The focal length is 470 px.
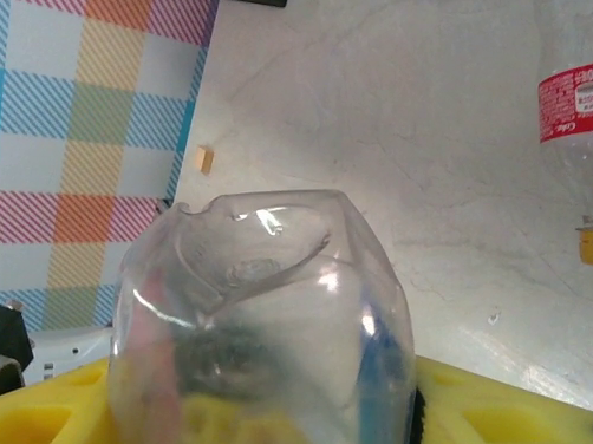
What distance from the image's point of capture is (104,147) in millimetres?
684

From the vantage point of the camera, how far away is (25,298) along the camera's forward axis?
0.719 m

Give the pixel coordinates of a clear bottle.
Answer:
[254, 298]

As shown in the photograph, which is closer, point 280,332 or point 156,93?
point 280,332

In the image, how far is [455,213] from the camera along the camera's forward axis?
1.118 ft

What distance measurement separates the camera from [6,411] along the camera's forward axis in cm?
6.7

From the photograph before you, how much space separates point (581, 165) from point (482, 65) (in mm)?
126

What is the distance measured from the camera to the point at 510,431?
74 mm

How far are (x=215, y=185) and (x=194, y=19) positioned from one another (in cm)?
26.4

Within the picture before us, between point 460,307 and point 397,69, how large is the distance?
19.4cm

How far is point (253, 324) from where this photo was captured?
7.1cm

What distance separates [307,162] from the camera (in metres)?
0.470

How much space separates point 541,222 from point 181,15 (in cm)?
57.1

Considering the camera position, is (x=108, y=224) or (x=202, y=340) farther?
(x=108, y=224)

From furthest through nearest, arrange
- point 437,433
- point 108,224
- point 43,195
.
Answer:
point 108,224 → point 43,195 → point 437,433

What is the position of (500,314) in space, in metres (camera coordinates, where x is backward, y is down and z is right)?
(-0.315, 0.060, 0.133)

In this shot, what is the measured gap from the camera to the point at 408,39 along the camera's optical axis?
0.374 metres

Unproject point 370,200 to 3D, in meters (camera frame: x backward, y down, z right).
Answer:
(-0.404, -0.019, 0.063)
